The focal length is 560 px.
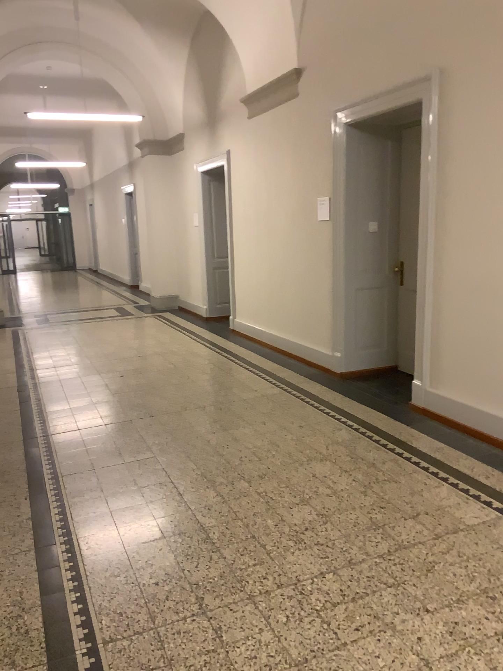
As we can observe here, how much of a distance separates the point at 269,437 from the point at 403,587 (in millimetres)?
1735

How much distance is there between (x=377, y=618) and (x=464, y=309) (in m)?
2.37

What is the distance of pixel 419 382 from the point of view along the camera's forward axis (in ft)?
14.4

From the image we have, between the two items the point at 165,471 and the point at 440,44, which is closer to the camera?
the point at 165,471

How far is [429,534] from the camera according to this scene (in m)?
2.69

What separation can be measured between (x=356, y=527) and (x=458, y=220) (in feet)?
7.36

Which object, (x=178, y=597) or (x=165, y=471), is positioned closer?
(x=178, y=597)

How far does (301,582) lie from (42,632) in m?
1.05

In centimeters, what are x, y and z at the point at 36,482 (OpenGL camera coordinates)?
(-130, -94, -339)

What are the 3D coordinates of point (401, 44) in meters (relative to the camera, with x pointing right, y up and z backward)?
(1.13, 2.12, -4.16)

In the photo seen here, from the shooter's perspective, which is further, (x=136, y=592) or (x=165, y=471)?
(x=165, y=471)

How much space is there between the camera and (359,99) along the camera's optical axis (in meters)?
4.58

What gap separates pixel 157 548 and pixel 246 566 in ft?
1.49

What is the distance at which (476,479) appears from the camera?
320 centimetres

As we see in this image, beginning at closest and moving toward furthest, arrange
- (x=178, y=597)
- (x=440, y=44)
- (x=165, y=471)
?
1. (x=178, y=597)
2. (x=165, y=471)
3. (x=440, y=44)

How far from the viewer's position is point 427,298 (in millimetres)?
4195

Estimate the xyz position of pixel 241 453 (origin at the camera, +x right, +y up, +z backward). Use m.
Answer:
(-0.06, -0.83, -3.70)

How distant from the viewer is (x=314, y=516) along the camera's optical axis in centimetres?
290

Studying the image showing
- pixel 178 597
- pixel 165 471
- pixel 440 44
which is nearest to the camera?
pixel 178 597

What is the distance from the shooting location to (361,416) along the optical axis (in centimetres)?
430

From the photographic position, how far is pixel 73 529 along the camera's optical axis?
2838 mm

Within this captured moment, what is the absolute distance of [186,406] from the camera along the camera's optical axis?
15.3 ft

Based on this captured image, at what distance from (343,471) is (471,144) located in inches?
90.0
